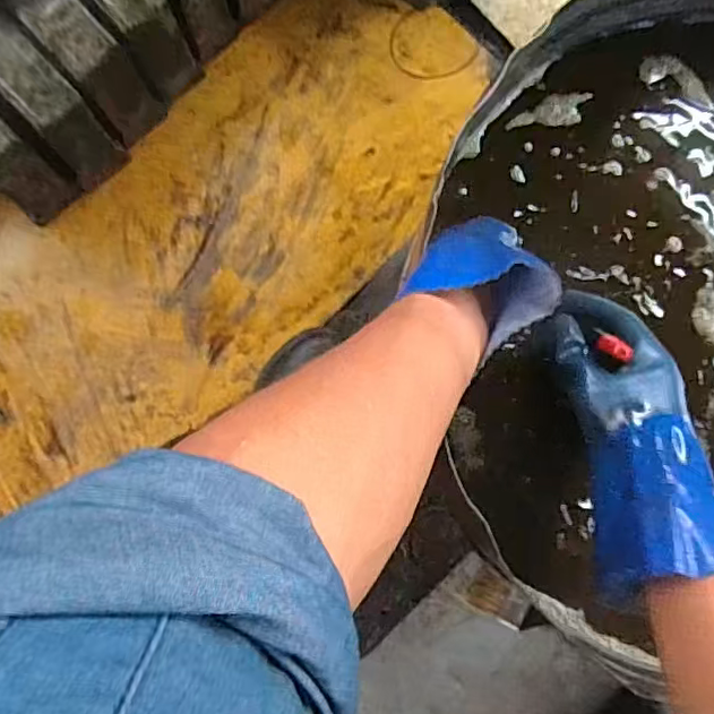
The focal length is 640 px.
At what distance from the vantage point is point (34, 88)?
2.396 feet

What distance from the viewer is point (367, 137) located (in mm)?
897

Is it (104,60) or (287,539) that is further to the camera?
(104,60)

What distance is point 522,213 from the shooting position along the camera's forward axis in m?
0.538

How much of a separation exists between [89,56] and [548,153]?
51.6 centimetres

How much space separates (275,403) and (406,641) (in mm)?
621

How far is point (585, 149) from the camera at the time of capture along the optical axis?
1.787ft

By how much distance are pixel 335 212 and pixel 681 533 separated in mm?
644

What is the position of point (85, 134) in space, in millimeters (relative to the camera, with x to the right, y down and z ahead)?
(-322, -266, 809)

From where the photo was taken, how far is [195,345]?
870 mm

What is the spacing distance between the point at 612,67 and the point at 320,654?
1.790 ft

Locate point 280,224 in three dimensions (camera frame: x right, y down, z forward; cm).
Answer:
(-10.1, -17.8, 88.4)

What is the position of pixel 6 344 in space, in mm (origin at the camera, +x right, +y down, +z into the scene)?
(-446, -15, 867)

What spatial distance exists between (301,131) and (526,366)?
53.8cm

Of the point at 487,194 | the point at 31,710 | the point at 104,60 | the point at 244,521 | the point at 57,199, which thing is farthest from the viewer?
the point at 57,199

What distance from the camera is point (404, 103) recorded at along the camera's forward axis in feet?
2.969

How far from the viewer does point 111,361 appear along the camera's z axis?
863mm

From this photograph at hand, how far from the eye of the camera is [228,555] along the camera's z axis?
0.184 metres

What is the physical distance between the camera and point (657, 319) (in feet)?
1.707

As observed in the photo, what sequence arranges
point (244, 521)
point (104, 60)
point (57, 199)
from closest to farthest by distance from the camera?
point (244, 521) < point (104, 60) < point (57, 199)

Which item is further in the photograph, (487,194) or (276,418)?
(487,194)

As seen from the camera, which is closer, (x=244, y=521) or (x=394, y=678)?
(x=244, y=521)

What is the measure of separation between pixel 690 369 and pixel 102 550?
0.491m
